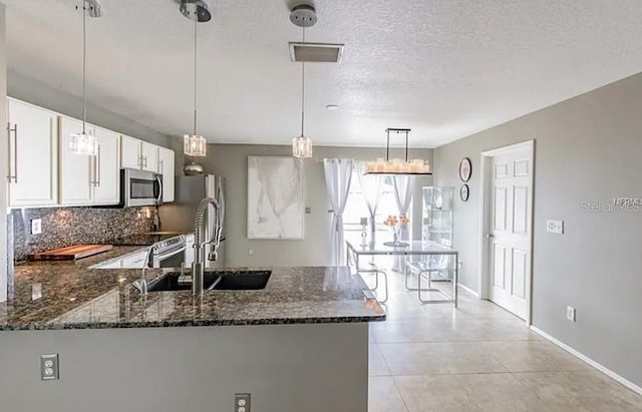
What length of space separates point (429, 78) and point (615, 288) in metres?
2.21

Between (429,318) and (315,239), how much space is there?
9.27 feet

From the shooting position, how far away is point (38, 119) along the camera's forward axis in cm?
267

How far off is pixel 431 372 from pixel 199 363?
2.08 m

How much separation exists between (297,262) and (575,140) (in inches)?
180

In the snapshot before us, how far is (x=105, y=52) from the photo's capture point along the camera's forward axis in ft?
8.07

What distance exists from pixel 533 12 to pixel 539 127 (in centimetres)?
240

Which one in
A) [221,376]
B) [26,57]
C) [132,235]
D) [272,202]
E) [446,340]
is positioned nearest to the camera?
[221,376]

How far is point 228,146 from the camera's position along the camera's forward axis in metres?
6.50

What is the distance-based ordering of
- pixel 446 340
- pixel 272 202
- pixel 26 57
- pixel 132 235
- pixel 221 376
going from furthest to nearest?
pixel 272 202 → pixel 132 235 → pixel 446 340 → pixel 26 57 → pixel 221 376

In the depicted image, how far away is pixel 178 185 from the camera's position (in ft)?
18.1

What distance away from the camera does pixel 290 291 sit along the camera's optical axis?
2.04m

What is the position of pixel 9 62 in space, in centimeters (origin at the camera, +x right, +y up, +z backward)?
(-228, 105, -270)

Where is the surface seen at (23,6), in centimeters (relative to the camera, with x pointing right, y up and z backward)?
(-149, 100, -185)

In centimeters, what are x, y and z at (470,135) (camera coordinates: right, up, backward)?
(222, 104, -545)

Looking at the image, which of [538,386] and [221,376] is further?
[538,386]

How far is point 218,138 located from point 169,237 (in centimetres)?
204

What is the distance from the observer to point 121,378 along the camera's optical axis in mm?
1623

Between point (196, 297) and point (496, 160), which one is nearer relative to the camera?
point (196, 297)

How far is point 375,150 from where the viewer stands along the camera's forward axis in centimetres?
673

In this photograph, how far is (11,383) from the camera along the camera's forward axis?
159 cm

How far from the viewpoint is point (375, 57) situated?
8.04 feet

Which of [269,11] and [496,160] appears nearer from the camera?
[269,11]
